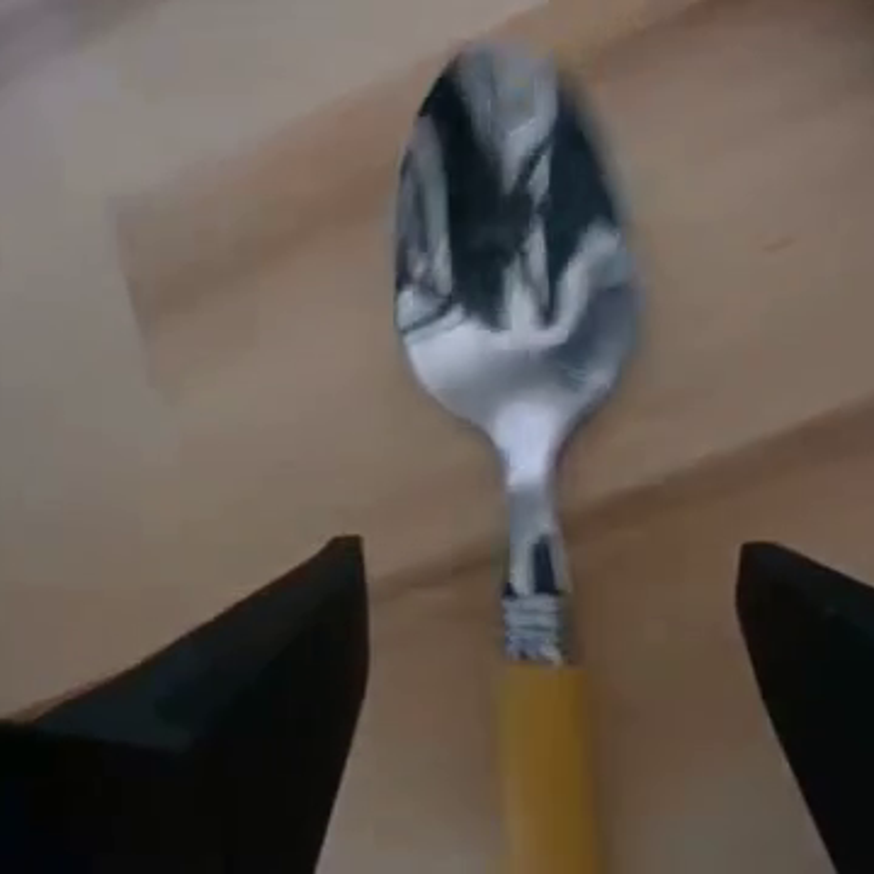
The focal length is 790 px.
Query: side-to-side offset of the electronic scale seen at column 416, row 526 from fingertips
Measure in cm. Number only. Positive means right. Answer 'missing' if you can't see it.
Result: missing
